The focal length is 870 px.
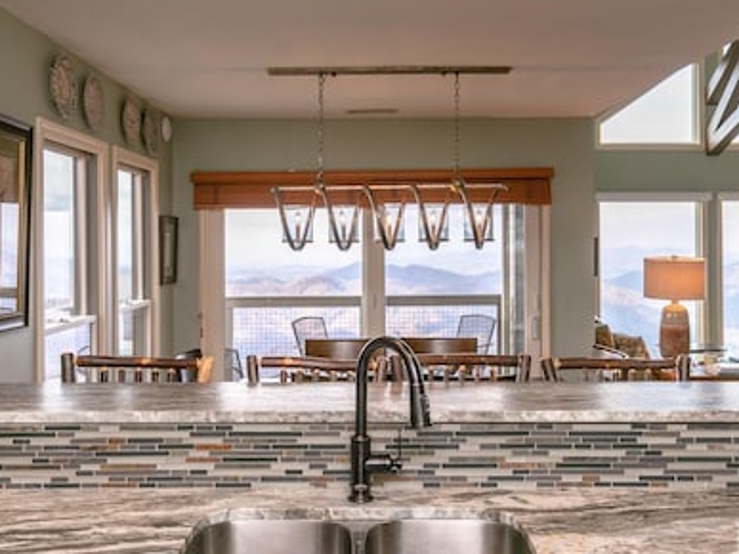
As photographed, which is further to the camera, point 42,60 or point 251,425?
point 42,60

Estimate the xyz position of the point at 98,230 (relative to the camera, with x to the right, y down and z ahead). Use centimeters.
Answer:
(-133, -23, 417)

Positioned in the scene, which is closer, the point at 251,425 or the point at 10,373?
the point at 251,425

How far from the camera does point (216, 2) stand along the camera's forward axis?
298 cm

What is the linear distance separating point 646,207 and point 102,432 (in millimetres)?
7745

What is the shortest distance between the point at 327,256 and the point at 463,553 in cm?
458

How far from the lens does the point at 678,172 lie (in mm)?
8816

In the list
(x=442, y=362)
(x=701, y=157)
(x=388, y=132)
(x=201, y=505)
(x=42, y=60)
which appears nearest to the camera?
(x=201, y=505)

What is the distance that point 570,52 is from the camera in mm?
3939

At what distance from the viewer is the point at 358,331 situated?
641 centimetres

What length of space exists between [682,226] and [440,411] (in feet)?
24.7

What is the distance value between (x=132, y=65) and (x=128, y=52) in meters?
0.31

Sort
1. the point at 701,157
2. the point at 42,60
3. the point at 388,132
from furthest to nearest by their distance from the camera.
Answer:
the point at 701,157 → the point at 388,132 → the point at 42,60

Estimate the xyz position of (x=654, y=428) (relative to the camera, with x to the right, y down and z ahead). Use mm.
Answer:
(664, 353, 2092)

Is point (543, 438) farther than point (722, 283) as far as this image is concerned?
No

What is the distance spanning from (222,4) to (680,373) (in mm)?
1951

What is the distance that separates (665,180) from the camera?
880cm

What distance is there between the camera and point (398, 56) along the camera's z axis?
13.0 ft

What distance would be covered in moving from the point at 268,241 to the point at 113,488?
4367 mm

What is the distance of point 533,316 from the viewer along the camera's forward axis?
6.30 meters

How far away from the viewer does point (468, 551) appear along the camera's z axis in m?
1.90

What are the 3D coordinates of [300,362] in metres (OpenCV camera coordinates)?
(-0.21, 0.25, 2.58)

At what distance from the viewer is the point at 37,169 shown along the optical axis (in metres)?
3.33
